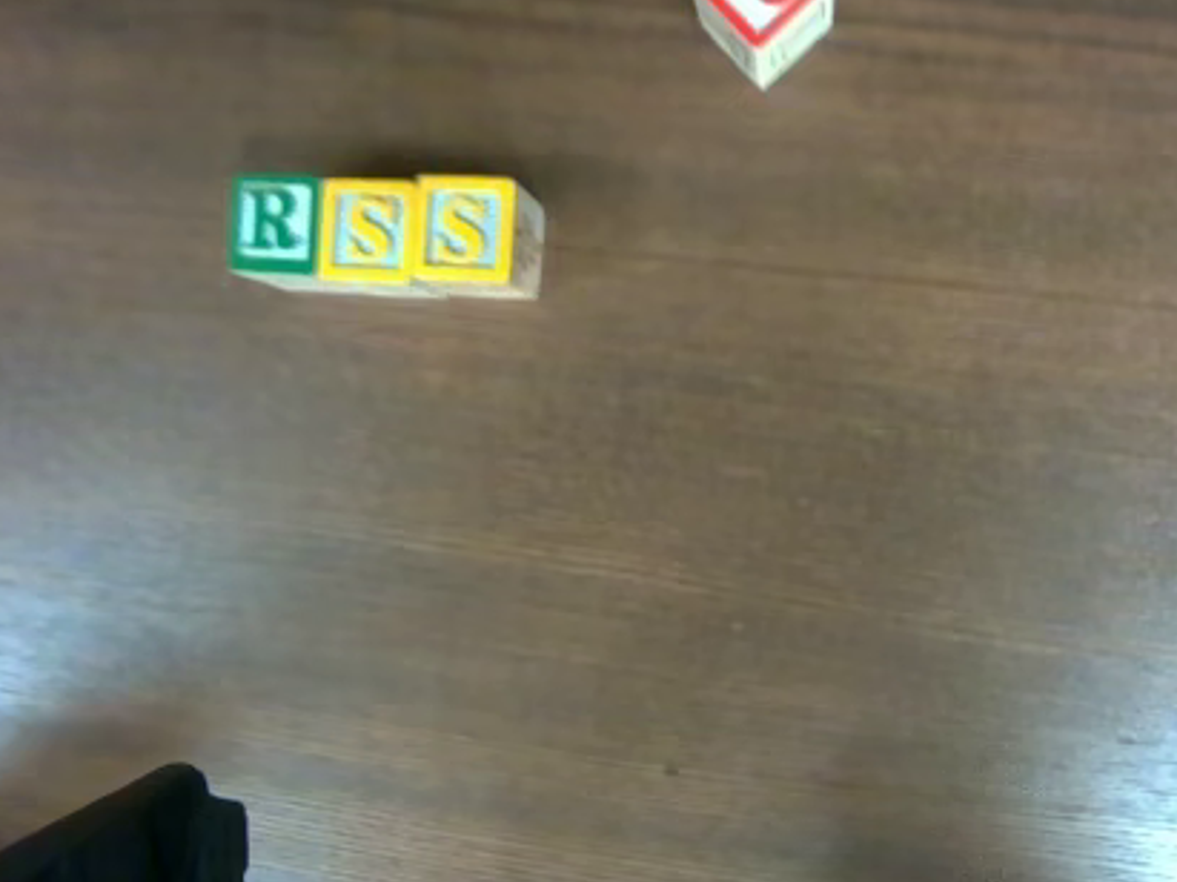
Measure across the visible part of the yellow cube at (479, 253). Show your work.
Actual size ≈ 3.4 cm
Edges: (478, 295), (482, 177)
Size in pixels = √((482 - 478)² + (295 - 177)²) = 118 px
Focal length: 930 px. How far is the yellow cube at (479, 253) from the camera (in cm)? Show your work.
Distance = focal length × actual size / size in pixels = 930 × 3.4 / 118 = 26.8 cm
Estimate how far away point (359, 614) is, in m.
0.32
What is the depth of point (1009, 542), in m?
0.28
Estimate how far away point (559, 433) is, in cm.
30.4
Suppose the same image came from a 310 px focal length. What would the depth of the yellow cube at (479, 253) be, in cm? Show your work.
Distance = focal length × actual size / size in pixels = 310 × 3.4 / 118 = 8.9 cm
